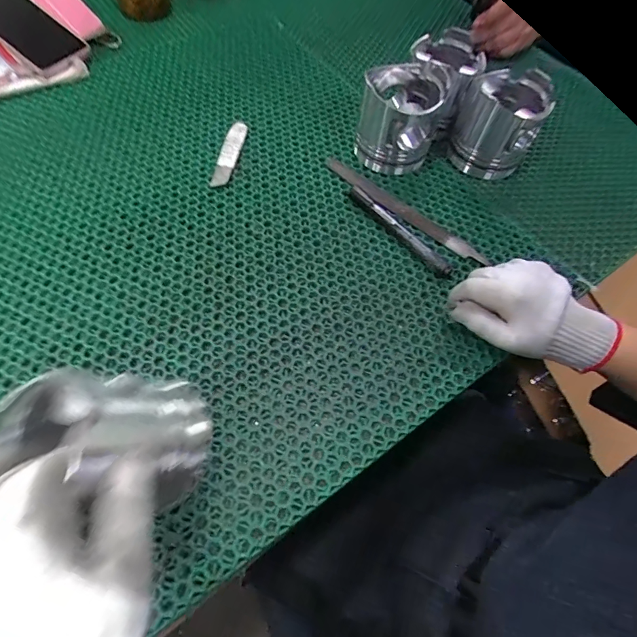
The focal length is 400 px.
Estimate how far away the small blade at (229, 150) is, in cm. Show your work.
Opposite edges: (241, 122), (217, 187)
True size parallel to the image plane: about 8.5 cm
Size in the image = sqrt((241 - 217)^2 + (187 - 122)^2) = 69 px
Depth = focal length * true size / size in the image = 400 * 8.5 / 69 = 49.3 cm
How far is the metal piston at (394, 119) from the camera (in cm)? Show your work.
Opposite edges: (401, 63), (401, 176)
True size parallel to the image plane: about 13.6 cm
Size in the image = 176 - 63 = 113 px
Depth = focal length * true size / size in the image = 400 * 13.6 / 113 = 48.1 cm
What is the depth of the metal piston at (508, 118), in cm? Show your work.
Opposite edges: (535, 68), (470, 176)
True size parallel to the image plane: about 15.7 cm
Size in the image = sqrt((535 - 470)^2 + (176 - 68)^2) = 126 px
Depth = focal length * true size / size in the image = 400 * 15.7 / 126 = 49.8 cm
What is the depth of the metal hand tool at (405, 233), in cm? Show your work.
Opposite edges: (350, 188), (449, 275)
True size parallel to the image plane: about 14.6 cm
Size in the image = sqrt((449 - 350)^2 + (275 - 188)^2) = 132 px
Depth = focal length * true size / size in the image = 400 * 14.6 / 132 = 44.2 cm
